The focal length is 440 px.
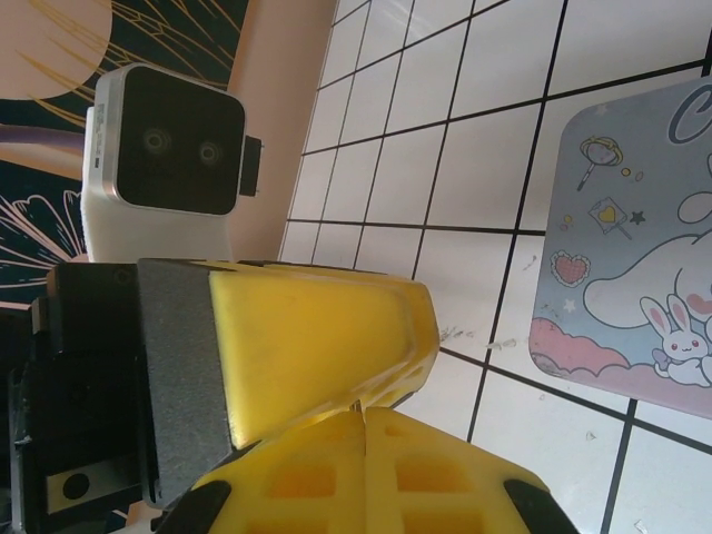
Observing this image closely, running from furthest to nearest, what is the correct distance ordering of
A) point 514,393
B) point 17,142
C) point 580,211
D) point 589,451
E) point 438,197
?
point 17,142, point 438,197, point 514,393, point 589,451, point 580,211

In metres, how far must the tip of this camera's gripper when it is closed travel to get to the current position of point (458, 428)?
0.26

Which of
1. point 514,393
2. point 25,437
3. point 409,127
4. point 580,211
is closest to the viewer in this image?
point 25,437

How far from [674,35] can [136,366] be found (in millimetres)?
326

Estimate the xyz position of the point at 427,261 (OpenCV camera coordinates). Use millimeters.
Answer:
(64, -9, 390)

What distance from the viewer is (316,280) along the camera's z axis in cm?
8.8

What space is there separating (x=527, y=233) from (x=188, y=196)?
24.3 centimetres

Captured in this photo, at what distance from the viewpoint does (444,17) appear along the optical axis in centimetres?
43.7

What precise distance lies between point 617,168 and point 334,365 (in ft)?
0.56

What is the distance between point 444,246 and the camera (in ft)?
1.24

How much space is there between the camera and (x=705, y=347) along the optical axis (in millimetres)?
155

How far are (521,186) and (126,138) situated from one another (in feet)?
0.90

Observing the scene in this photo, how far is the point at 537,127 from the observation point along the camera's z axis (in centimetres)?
32.1

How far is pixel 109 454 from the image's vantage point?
4.71 inches

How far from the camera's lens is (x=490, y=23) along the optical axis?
0.38 m

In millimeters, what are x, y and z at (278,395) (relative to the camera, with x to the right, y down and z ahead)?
(-15, 23, 83)

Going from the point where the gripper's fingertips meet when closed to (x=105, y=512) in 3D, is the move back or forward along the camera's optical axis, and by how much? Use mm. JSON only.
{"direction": "forward", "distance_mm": 24}

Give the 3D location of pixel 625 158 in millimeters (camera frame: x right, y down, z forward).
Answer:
(117, -49, 189)

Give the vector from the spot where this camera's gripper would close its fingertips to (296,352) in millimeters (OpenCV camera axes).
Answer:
(-13, -19, -8)

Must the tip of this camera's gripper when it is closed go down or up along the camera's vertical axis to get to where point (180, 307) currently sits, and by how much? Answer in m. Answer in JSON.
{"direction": "up", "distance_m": 0.026}

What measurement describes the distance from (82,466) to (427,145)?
0.38 meters

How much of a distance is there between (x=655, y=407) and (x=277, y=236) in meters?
0.56

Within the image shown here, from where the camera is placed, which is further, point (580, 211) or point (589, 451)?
point (589, 451)

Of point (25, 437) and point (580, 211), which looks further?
point (580, 211)

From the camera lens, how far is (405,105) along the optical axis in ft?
1.52

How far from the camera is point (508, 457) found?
0.29m

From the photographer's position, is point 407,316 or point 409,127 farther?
point 409,127
